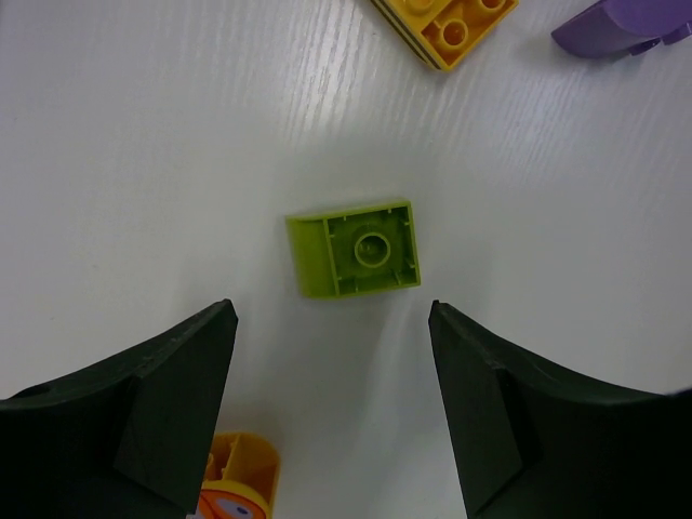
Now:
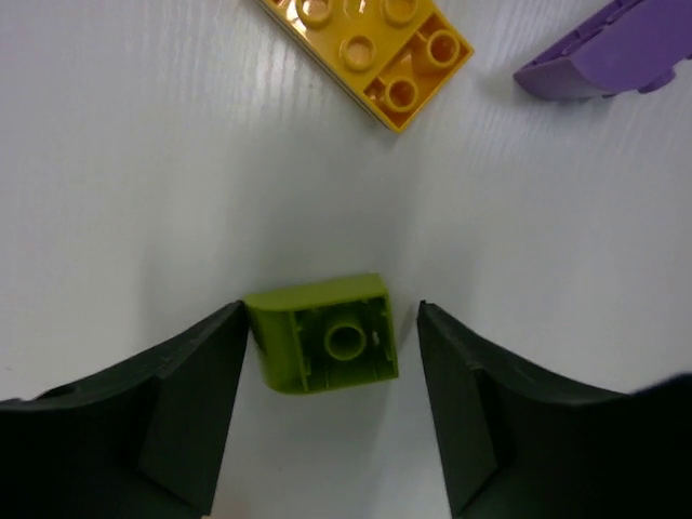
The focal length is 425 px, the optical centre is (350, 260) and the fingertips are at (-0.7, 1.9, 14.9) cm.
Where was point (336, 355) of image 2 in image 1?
[364, 262]
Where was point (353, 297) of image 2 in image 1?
[379, 207]
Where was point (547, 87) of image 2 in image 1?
[581, 41]
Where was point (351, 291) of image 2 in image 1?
[379, 203]
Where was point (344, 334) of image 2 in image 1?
[371, 243]
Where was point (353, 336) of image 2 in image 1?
[379, 246]
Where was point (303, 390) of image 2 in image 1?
[335, 294]
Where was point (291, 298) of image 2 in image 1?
[325, 212]
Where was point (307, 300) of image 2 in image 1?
[340, 211]
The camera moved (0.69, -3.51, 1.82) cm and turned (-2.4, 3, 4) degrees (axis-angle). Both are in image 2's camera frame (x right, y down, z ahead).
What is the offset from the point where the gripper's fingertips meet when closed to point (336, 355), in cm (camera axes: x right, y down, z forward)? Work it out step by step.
Match in image 1: (364, 262)
Lens distortion: small
Corrected for the turn = (364, 262) rotated by (2.4, -3, -4) degrees = (341, 244)
Disparity in y = 244 - 355 = -111 px
Pixels from centre = 244 - 260 = -16 px
Depth = (focal length × move down - pixels from centre × move ahead) / disparity = (425 × (-3.51) - (-16) × 1.82) / (-111) = (-1491.75 - (-29.12)) / (-111) = -1462.63 / (-111) = 13.2 cm
Right of the camera = (x - centre x) × depth / focal length = (336 - 350) × 13.2 / 425 = -0.4 cm
Down from the camera = (y - centre y) × depth / focal length = (355 - 260) × 13.2 / 425 = 3.0 cm
From the fingertips = (right, down, depth) - fingertips = (-0.4, 3.0, 13.2) - (-0.7, 1.9, 14.9) = (0.3, 1.1, -1.7) cm
Between the fingers? yes
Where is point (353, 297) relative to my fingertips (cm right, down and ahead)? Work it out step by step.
Match in image 1: (379, 207)
Lens distortion: small
Corrected for the turn = (379, 207) rotated by (2.4, -3, -4) degrees = (352, 188)
Disparity in y = 188 - 297 = -109 px
Pixels from centre = 188 - 260 = -72 px
Depth = (focal length × move down - pixels from centre × move ahead) / disparity = (425 × (-3.51) - (-72) × 1.82) / (-109) = (-1491.75 - (-131.04)) / (-109) = -1360.71 / (-109) = 12.5 cm
Right of the camera = (x - centre x) × depth / focal length = (353 - 350) × 12.5 / 425 = 0.1 cm
Down from the camera = (y - centre y) × depth / focal length = (297 - 260) × 12.5 / 425 = 1.1 cm
From the fingertips = (right, down, depth) - fingertips = (0.1, 1.1, 12.5) - (-0.7, 1.9, 14.9) = (0.8, -0.8, -2.4) cm
Between the fingers? no
